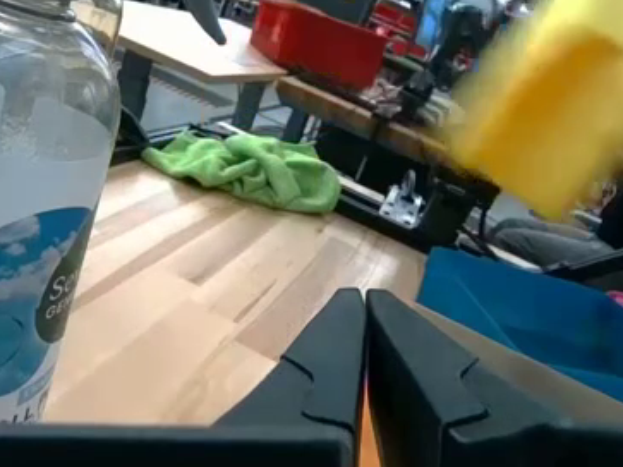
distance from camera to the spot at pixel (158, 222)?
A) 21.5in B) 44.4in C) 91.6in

A

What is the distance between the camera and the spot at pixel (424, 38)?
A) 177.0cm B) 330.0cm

B

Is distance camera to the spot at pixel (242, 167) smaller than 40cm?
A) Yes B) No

B

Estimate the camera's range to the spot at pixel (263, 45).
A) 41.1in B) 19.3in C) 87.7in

C

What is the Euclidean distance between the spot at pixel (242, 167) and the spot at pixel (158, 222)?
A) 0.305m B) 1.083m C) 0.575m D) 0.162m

D

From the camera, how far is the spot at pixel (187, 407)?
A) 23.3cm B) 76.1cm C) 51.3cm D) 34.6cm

D

